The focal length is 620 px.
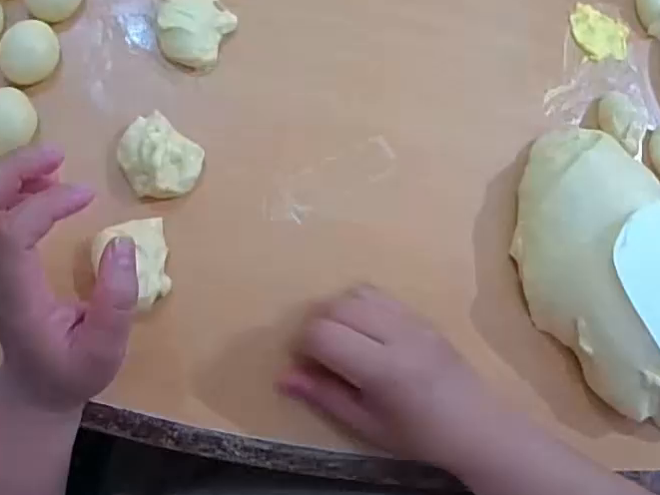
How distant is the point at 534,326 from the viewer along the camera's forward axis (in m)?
0.386

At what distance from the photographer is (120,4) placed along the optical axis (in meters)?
0.364

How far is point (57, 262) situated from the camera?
335mm

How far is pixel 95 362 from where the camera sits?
261 millimetres

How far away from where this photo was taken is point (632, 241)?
33.7cm

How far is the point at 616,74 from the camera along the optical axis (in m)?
0.435

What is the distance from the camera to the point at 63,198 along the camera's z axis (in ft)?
0.738

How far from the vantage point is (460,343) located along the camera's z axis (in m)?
0.376

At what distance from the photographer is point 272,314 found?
1.153ft

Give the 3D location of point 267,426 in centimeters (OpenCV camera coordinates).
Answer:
(-3.6, 10.4, 34.4)
